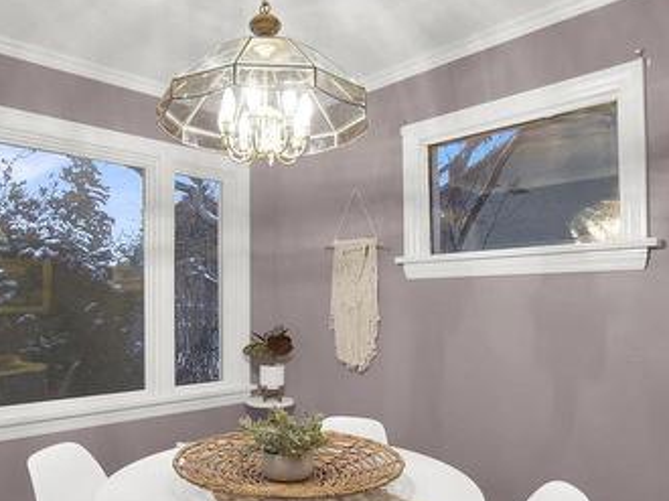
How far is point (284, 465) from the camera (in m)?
1.695
